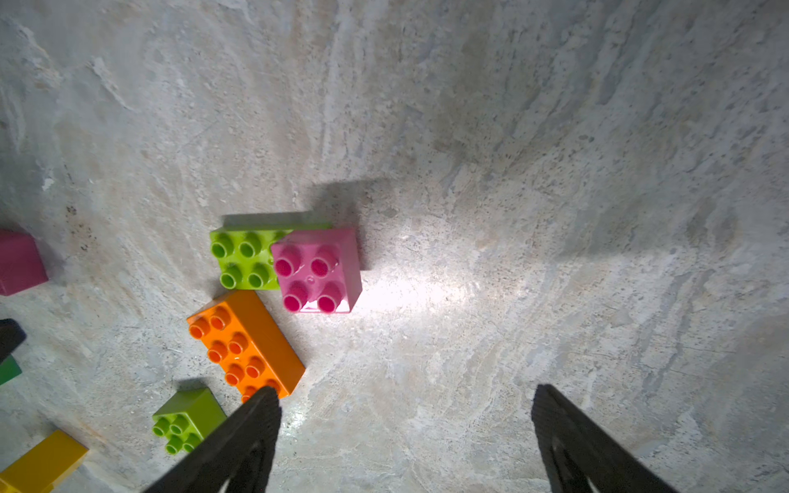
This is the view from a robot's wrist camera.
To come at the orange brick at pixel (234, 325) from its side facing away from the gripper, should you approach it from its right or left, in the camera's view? left
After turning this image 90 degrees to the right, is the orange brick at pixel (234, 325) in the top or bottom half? top
